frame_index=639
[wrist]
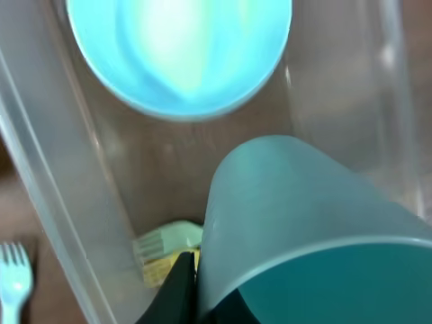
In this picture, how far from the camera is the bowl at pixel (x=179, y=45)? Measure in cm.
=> Estimated at 19.8cm.
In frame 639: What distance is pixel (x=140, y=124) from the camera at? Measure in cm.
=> It's 22.2cm away.
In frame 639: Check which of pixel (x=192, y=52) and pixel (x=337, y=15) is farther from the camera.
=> Pixel (x=337, y=15) is further.
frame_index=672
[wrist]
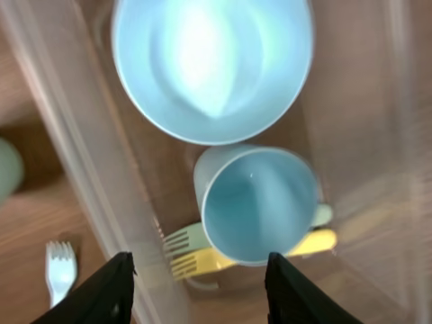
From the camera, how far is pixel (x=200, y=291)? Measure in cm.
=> Looks like 29.0cm.
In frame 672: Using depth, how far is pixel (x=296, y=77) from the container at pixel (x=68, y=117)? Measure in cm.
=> Around 17.9cm, point to point.
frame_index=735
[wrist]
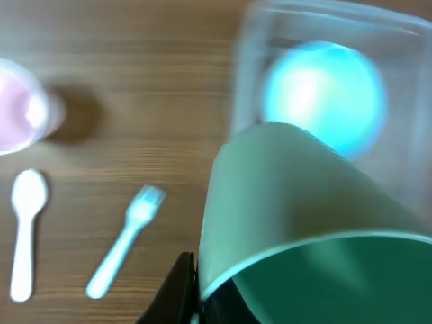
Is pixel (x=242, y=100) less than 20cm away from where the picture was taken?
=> no
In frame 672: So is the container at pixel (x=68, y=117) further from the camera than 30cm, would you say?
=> no
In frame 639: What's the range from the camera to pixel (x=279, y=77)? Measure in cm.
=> Approximately 23.6cm.
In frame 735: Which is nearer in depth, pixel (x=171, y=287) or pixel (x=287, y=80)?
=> It's pixel (x=171, y=287).
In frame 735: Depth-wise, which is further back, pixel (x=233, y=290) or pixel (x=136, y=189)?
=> Pixel (x=136, y=189) sits farther back.
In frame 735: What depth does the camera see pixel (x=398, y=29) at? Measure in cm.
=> I'd estimate 37.5cm.
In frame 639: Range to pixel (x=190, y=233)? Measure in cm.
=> It's roughly 24.3cm from the lens.
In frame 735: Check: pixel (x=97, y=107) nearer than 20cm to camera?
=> no
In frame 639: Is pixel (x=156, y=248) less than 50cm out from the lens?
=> yes
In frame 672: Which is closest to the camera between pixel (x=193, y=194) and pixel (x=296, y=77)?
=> That would be pixel (x=296, y=77).
